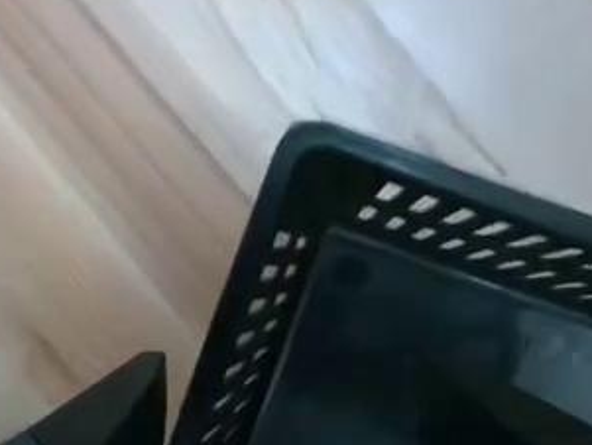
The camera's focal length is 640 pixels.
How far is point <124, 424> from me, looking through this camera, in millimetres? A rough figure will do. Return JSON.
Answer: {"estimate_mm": 72}
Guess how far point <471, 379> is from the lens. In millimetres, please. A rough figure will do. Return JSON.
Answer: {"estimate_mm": 95}
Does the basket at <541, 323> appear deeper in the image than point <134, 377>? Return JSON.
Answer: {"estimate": true}
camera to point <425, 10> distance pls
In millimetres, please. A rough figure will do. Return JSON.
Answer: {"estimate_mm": 168}
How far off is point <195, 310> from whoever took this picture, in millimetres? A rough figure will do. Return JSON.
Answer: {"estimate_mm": 167}
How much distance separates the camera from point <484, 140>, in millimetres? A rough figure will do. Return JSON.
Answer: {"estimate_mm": 169}
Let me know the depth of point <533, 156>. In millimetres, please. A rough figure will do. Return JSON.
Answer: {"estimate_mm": 169}
